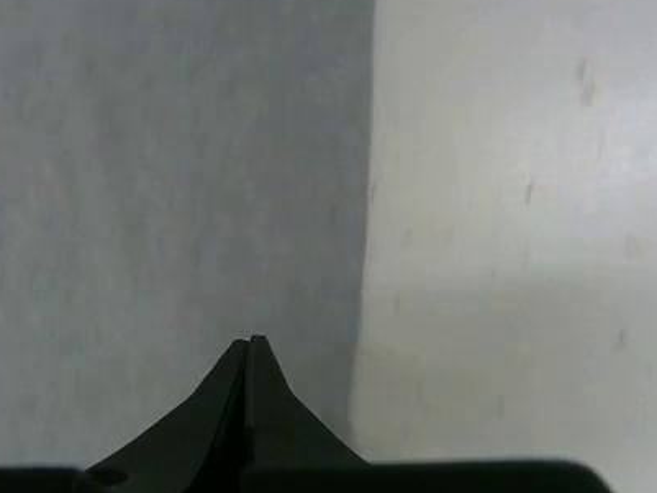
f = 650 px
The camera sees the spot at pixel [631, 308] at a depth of 21.1 cm.
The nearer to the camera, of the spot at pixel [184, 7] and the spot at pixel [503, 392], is the spot at pixel [503, 392].
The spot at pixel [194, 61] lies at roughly 25.7 cm from the camera.
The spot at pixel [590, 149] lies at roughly 21.5 cm from the camera.
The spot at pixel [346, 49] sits 23.9 cm from the camera.
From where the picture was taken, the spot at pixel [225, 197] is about 25.3 cm away.
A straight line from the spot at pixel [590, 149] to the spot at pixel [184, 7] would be 16.2 cm long.
